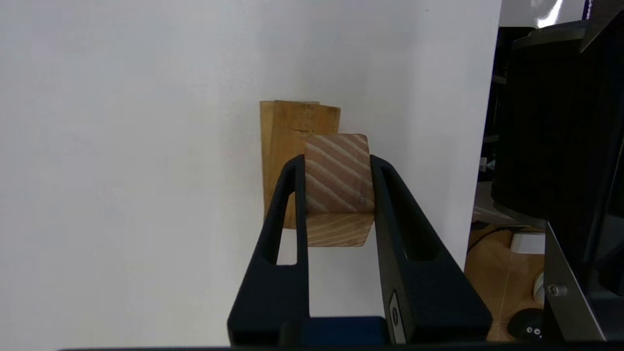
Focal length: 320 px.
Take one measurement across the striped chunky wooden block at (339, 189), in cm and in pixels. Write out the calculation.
Actual span ≈ 4.5 cm
Edge pixels: (337, 133), (342, 246)
Apparent span = √((342 − 337)² + (246 − 133)²) = 113 px
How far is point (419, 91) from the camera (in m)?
0.181
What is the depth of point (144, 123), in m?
0.169
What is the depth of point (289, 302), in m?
0.070
